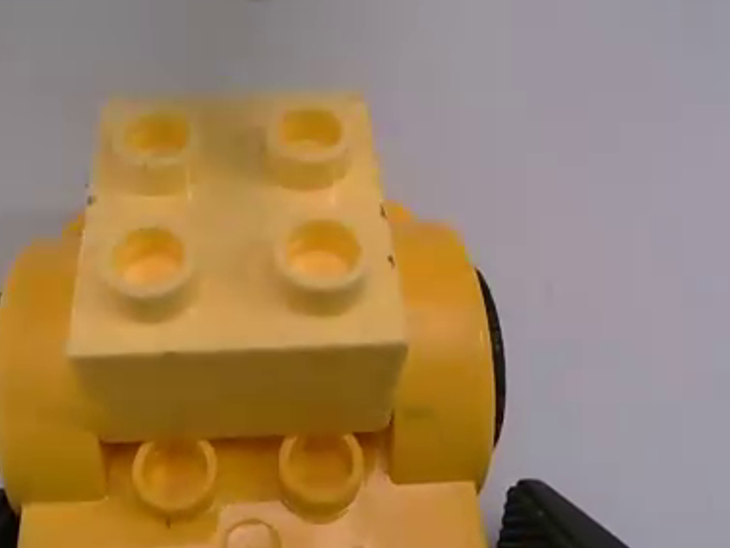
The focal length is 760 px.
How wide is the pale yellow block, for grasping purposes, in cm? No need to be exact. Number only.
3
